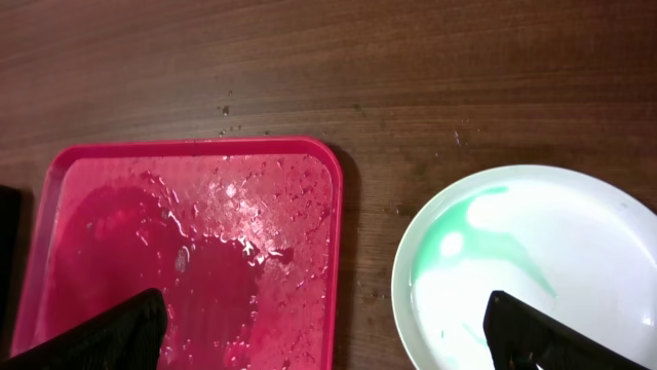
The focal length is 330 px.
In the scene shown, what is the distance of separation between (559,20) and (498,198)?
16.2 centimetres

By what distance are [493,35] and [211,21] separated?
0.316 m

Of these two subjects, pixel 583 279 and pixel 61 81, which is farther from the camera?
pixel 61 81

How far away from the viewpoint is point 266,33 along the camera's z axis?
0.373 meters

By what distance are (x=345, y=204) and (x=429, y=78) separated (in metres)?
0.137

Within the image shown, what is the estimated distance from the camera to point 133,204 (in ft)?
1.277

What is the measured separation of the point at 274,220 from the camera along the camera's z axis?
0.325 metres

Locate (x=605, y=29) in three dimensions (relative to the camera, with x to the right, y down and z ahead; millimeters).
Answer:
(222, -123, 262)

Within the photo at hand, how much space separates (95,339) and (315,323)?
249 mm

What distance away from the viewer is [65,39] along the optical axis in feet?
1.637

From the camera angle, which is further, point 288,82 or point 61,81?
point 61,81

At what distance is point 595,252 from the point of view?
0.766 ft

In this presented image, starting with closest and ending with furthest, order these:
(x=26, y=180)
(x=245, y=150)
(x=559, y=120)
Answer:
(x=559, y=120), (x=245, y=150), (x=26, y=180)

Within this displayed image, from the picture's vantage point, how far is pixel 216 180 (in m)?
0.356

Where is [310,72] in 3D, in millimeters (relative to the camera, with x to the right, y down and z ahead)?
(-16, -115, 345)

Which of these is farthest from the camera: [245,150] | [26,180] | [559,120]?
[26,180]

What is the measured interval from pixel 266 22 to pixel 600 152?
342 mm

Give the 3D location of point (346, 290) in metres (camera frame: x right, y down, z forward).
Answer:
(0.018, 0.094, 0.293)

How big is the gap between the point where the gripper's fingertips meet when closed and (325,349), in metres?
0.215

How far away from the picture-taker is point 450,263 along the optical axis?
0.262m

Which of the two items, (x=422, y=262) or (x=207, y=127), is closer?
(x=422, y=262)

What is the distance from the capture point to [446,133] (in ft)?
0.947

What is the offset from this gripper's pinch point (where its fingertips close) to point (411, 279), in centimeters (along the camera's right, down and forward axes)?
(6.8, 4.1, 17.0)

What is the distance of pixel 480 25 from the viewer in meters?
0.295

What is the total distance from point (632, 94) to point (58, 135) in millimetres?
644

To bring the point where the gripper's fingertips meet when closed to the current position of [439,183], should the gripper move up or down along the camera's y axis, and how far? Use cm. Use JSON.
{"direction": "up", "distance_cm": 3.5}

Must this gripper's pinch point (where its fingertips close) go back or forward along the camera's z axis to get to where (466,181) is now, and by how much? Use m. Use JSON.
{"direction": "forward", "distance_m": 0.161}
